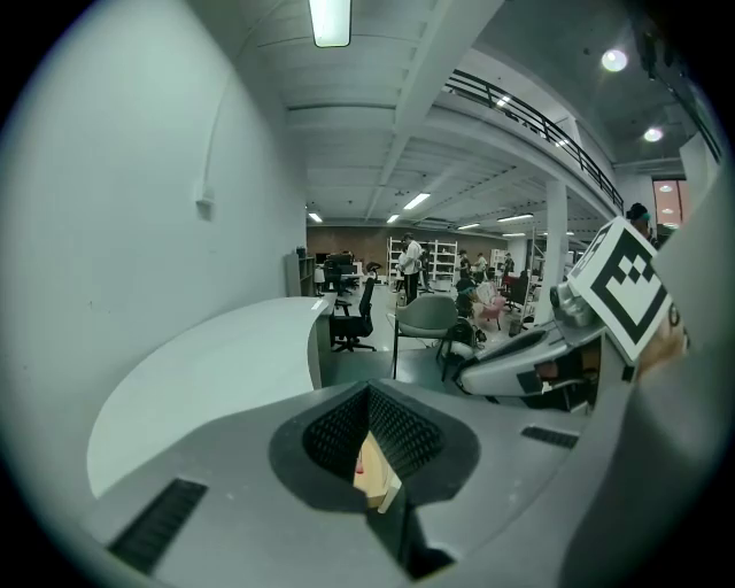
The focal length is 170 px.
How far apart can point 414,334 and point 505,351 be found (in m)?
1.215

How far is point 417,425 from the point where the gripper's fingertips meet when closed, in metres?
0.050

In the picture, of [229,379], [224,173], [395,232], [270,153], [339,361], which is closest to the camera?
[229,379]

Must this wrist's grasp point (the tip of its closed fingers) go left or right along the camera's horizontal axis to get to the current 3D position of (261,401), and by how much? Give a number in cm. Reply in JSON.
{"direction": "left", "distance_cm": 22.2}

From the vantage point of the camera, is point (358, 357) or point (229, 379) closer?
point (229, 379)

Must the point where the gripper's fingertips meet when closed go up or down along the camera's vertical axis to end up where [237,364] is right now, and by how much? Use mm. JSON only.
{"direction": "down", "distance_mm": 131}

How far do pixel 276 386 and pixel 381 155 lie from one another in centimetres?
308.2

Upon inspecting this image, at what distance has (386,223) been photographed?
15.255 ft

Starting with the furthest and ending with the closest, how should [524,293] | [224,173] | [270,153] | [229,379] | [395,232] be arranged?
[395,232] → [524,293] → [270,153] → [224,173] → [229,379]

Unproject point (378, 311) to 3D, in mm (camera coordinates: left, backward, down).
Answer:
(-311, -3957, 334)

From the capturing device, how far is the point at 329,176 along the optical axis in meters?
2.897

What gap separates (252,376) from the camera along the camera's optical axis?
36.6cm

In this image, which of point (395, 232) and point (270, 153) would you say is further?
point (395, 232)

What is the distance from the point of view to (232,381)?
13.08 inches

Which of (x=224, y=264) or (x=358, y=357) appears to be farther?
(x=358, y=357)

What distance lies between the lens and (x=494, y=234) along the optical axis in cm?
453.0

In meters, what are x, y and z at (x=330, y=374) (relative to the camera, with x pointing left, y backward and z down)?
(0.312, -1.479, 0.703)

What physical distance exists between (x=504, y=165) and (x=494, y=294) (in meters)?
2.402

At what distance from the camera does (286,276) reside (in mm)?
1707

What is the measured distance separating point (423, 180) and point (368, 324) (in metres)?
3.097

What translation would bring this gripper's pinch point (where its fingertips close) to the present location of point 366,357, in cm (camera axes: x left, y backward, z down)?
(-1.4, -166.4, 58.5)

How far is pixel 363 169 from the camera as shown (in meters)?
2.672

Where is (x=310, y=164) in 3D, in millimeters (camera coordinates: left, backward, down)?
(898, -2409, -2205)

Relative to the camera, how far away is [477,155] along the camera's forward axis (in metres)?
1.909

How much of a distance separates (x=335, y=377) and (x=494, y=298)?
11.032 feet

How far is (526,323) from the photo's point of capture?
2713mm

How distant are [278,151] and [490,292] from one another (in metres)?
4.080
